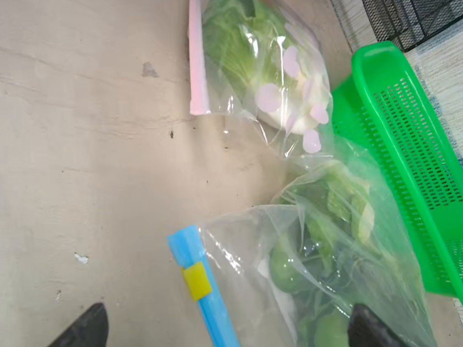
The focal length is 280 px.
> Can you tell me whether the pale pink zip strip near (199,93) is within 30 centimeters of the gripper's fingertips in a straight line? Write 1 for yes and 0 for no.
1
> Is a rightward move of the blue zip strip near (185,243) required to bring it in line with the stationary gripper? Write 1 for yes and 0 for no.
1
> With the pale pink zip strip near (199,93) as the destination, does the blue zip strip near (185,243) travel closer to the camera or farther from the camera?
farther
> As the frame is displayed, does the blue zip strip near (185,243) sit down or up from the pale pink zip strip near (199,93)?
down
